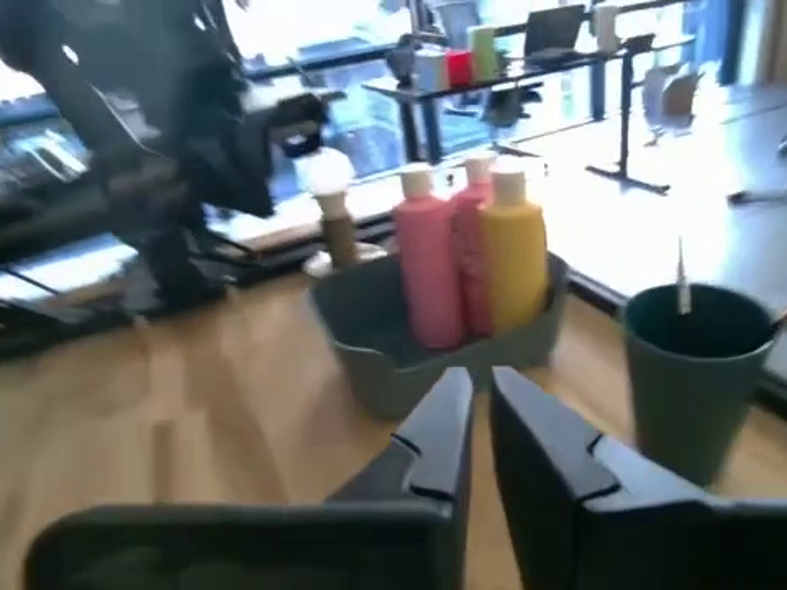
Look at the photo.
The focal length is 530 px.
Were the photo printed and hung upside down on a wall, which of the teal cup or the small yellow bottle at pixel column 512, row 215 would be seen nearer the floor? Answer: the small yellow bottle
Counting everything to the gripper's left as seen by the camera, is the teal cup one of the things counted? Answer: no
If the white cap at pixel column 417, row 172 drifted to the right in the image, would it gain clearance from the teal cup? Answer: no
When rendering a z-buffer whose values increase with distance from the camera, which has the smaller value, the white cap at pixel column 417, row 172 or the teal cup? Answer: the teal cup
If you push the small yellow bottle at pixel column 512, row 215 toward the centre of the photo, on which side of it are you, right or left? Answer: right
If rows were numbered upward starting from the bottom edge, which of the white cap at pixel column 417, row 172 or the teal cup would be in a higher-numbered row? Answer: the white cap
